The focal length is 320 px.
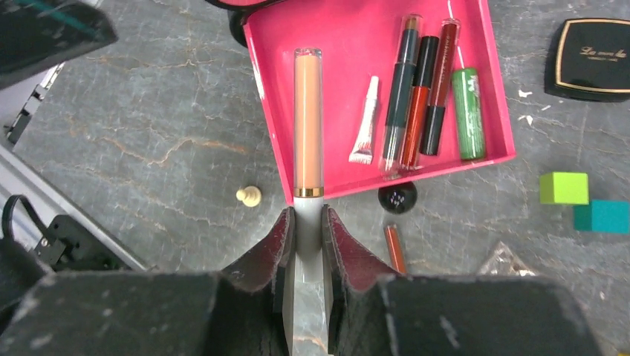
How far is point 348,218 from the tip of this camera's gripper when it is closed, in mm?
171

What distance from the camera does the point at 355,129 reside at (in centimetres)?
26.8

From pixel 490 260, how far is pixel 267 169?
8.98 inches

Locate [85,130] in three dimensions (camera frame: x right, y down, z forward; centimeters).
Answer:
(-28.4, -6.1, 39.8)

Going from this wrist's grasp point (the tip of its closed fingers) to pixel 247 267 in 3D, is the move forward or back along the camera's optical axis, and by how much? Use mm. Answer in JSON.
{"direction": "back", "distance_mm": 69}

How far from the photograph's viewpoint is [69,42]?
125 millimetres

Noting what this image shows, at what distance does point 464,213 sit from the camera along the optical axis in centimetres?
29.3

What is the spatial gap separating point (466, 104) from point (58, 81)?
48.9 centimetres

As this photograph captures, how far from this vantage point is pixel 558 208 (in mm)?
277

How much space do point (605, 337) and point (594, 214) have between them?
0.337 feet

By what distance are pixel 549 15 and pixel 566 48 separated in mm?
47

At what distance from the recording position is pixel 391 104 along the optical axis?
0.253 meters

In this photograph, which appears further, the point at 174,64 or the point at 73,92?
the point at 73,92

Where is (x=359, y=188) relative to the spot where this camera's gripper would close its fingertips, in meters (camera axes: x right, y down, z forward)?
(0.036, -0.009, 0.091)

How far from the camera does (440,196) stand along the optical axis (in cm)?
29.9

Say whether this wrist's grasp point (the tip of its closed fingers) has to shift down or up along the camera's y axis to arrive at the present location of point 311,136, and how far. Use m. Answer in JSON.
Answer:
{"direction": "up", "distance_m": 0.035}

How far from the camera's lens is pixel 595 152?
0.276m

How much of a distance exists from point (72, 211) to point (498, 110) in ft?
1.513

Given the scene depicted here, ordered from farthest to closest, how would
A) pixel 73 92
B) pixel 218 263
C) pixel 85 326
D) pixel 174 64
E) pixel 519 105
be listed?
1. pixel 73 92
2. pixel 174 64
3. pixel 218 263
4. pixel 519 105
5. pixel 85 326

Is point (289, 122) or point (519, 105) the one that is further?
point (519, 105)

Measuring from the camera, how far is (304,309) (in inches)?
12.35

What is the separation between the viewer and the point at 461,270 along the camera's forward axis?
0.288 metres

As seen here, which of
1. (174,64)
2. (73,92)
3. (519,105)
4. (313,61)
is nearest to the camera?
(313,61)

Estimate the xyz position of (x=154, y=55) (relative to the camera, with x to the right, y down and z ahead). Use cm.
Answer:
(-19.3, -15.1, 38.9)

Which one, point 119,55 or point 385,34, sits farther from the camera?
point 119,55

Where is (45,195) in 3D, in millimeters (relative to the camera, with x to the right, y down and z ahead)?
(-335, 20, 398)

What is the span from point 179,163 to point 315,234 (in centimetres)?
27.1
